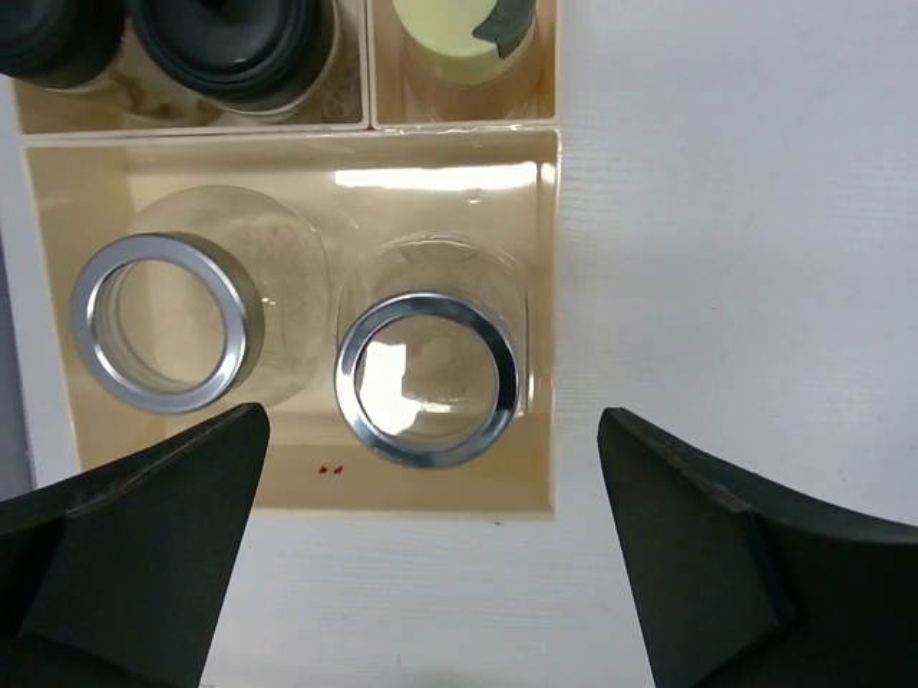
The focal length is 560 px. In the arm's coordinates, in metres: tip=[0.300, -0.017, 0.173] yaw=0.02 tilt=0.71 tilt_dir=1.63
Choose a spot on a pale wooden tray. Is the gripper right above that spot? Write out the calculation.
Pale wooden tray: at (432, 492)
Spot straight below the gripper: (444, 370)
Offset right in the picture: about -0.008 m
Offset up in the picture: about -0.069 m
Picture right, in the arm's axes = (cos(yaw), sin(yaw)) = (cos(0.02), sin(0.02)) = (1.000, 0.020)
Picture up, in the arm's axes = (-sin(yaw), cos(yaw)) = (-0.020, 1.000)
Move = offset right * picture right + offset up * picture up = -0.008 * (1.000, 0.020) + (-0.069) * (-0.020, 1.000) = (-0.007, -0.069) m
Target = tip + move = (0.300, -0.017) + (-0.007, -0.069) = (0.293, -0.086) m
Length of the move = sqrt((-0.007)^2 + (-0.069)^2) = 0.069 m
Lined up (within 0.02 m)? 0.069 >= 0.02, so no
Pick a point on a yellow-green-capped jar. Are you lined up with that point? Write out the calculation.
Yellow-green-capped jar: at (466, 29)
Spot straight below the gripper: (444, 370)
Offset right in the picture: about 0.007 m
Offset up in the picture: about 0.113 m
Picture right, in the arm's axes = (cos(yaw), sin(yaw)) = (cos(0.02), sin(0.02)) = (1.000, 0.020)
Picture up, in the arm's axes = (-sin(yaw), cos(yaw)) = (-0.020, 1.000)
Move = offset right * picture right + offset up * picture up = 0.007 * (1.000, 0.020) + 0.113 * (-0.020, 1.000) = (0.005, 0.113) m
Target = tip + move = (0.300, -0.017) + (0.005, 0.113) = (0.305, 0.096) m
Length of the move = sqrt(0.005^2 + 0.113^2) = 0.113 m
Lined up (within 0.02 m)? 0.113 >= 0.02, so no
